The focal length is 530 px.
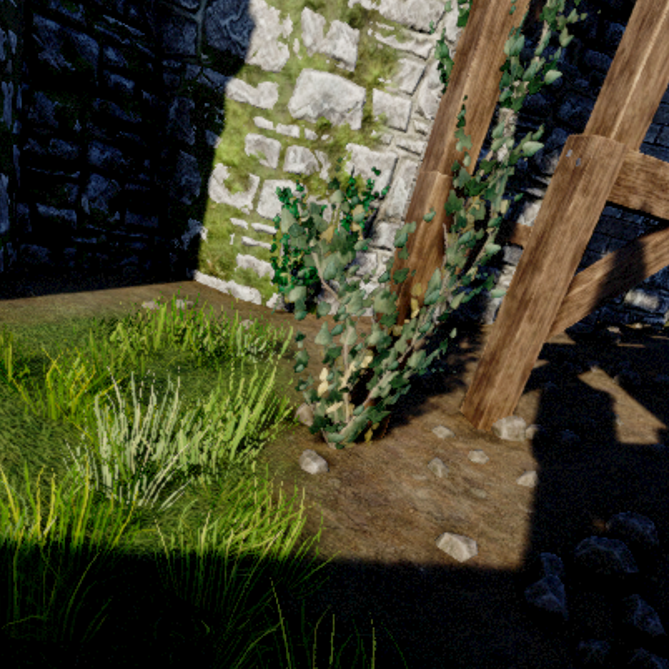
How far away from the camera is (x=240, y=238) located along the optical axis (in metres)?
7.56

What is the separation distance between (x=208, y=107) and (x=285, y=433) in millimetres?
5308

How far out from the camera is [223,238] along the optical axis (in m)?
7.70

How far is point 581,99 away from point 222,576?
7.85 meters

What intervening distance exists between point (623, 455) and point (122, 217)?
6.81 metres

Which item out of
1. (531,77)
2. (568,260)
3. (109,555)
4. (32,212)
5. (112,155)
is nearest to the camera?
(109,555)

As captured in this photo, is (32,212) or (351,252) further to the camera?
(32,212)

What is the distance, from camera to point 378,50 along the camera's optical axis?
6980mm

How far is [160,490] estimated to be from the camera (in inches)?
117

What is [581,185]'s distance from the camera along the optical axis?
444 cm

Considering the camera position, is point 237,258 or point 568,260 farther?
point 237,258

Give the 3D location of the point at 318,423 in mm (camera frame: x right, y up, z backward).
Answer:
(-122, -669, -3866)

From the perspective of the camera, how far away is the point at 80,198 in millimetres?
7017

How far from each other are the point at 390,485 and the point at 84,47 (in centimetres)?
652

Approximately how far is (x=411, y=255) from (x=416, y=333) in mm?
564

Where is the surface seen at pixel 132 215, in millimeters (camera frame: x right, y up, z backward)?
(-2841, 1614, -7658)

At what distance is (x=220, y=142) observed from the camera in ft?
24.7

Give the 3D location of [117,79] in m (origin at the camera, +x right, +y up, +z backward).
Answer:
(-2.81, 3.22, -7.29)

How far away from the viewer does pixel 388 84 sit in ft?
23.4

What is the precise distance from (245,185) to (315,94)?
1.41 m

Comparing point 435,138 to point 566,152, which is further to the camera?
point 566,152

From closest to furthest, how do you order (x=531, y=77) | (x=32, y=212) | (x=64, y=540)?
(x=64, y=540), (x=531, y=77), (x=32, y=212)

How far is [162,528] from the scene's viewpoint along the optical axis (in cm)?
265
